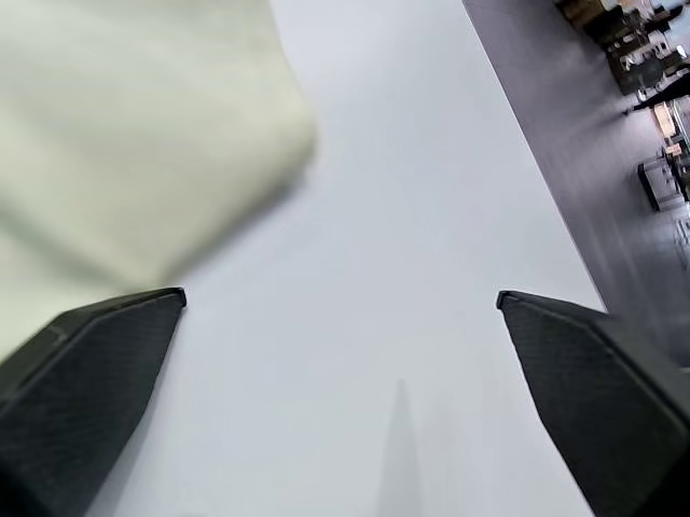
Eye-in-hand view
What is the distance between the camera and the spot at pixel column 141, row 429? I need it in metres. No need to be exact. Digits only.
0.08
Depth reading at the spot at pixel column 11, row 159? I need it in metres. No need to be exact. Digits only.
0.08
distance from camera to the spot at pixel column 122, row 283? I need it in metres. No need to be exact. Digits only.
0.09
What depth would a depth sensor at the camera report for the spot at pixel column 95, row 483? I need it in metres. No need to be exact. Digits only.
0.06
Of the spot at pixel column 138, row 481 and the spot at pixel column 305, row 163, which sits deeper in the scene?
spot at pixel column 305, row 163
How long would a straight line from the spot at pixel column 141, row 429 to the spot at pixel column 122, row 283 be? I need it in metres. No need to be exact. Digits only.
0.04
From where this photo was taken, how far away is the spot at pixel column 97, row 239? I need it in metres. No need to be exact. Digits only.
0.08
